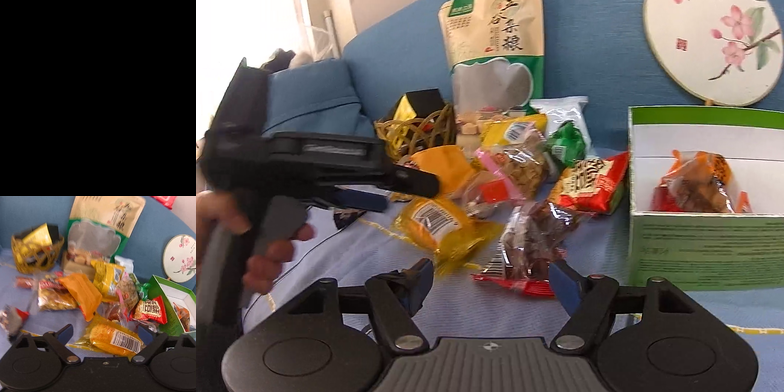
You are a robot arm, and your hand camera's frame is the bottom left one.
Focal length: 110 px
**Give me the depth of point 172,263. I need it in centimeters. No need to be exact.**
34

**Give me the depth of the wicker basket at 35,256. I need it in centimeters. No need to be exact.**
20

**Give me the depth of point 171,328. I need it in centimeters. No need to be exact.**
22

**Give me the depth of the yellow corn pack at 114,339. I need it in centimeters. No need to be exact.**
14

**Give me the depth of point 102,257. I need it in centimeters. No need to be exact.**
28

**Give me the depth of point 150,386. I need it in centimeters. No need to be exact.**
3

